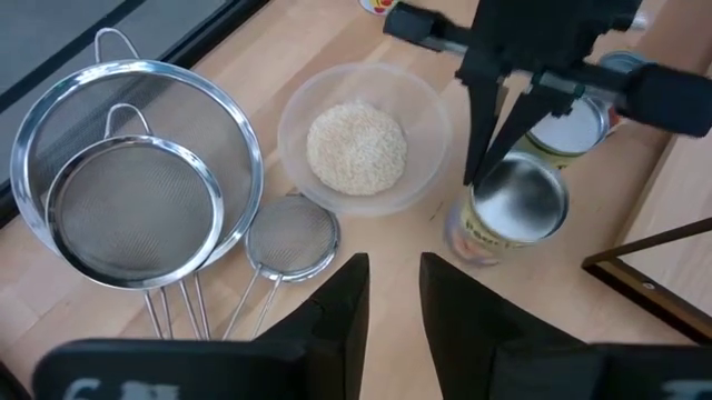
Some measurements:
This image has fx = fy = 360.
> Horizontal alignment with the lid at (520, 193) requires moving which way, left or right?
Right
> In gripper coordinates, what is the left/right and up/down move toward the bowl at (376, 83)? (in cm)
Right: 0.6cm and up: 4.5cm
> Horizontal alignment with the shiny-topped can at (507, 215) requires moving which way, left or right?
Right
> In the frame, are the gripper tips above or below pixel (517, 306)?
Above
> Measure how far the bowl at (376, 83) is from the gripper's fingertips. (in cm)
~29.0cm
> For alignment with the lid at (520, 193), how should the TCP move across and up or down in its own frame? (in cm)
Right: 10.0cm and down: 2.3cm
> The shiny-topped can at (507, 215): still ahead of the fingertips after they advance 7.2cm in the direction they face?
Yes
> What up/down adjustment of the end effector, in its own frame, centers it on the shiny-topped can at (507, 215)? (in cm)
Down: 3.5cm
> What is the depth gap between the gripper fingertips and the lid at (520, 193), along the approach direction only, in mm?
~138mm
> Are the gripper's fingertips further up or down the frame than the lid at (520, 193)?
Down
